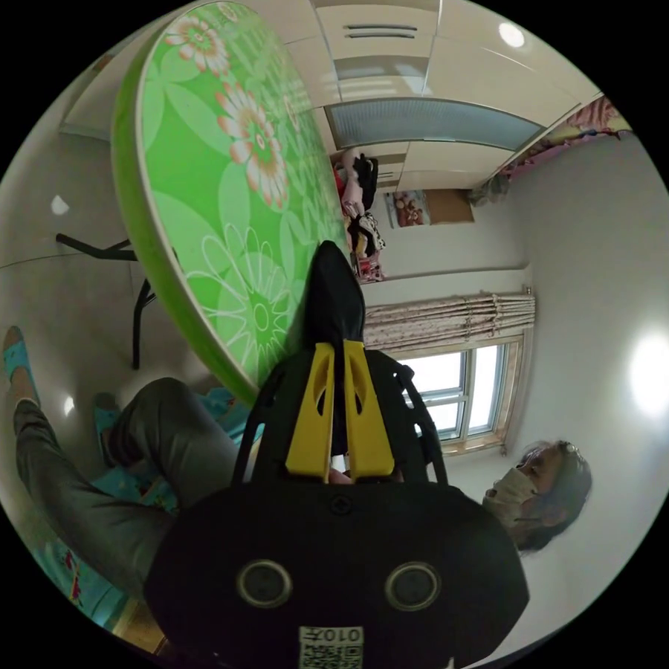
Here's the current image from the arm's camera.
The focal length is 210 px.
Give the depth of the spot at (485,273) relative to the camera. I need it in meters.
2.481 m.
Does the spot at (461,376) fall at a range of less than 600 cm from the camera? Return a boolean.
True
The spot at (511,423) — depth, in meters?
Somewhere near 2.749 m.
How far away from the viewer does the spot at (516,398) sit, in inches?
The spot at (516,398) sits about 104.6 in away.
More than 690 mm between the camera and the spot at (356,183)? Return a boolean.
True
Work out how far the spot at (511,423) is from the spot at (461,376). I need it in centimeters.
The distance is about 139.5 cm.
